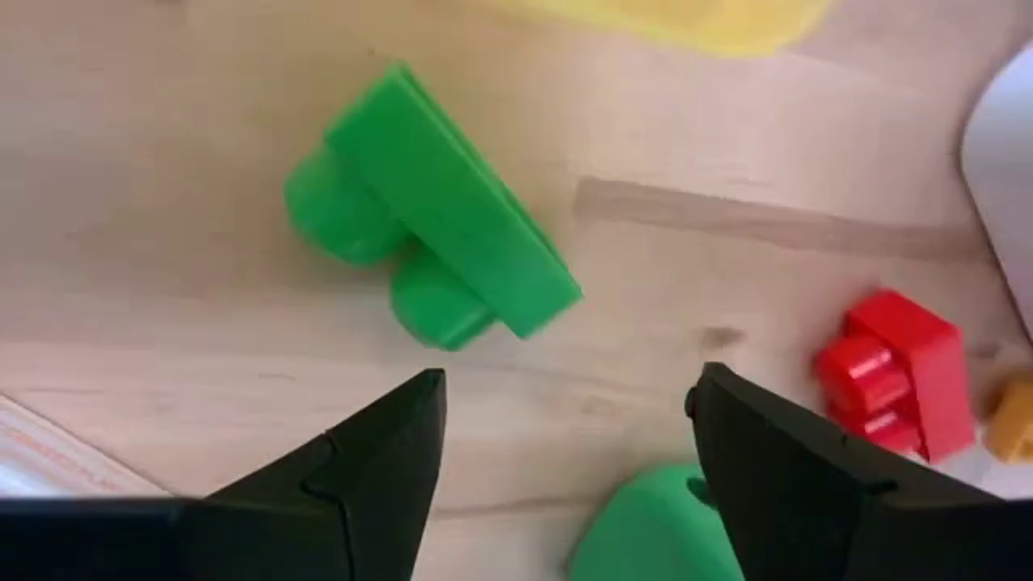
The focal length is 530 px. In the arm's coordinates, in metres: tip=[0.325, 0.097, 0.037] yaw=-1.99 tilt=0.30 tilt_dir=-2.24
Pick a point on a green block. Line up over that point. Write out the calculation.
Green block: pixel (428, 225)
Going straight down, the gripper lands at: (538, 340)
Error right in the image ≈ -0.024 m
Error up in the image ≈ 0.032 m
Image right, in the arm's axes = (cos(yaw), sin(yaw)) = (cos(-1.99), sin(-1.99)) = (-0.407, -0.913)
Image up, in the arm's axes = (-sin(yaw), cos(yaw)) = (0.913, -0.407)
Move = error right × image right + error up × image up = -0.024 × (-0.407, -0.913) + 0.032 × (0.913, -0.407) = (0.039, 0.009) m
Target = tip + move = (0.325, 0.097) + (0.039, 0.009) = (0.364, 0.106) m
Length of the move = √(0.039² + 0.009²) = 0.040 m
Lined up already (within 0.02 m)? 0.040 ≥ 0.02, so no
